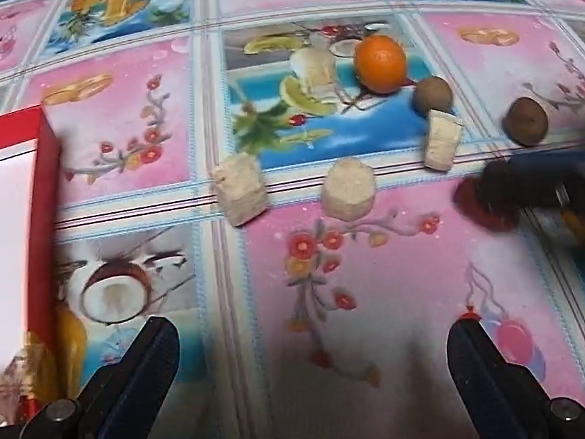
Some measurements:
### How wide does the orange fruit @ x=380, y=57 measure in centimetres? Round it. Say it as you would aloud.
three centimetres

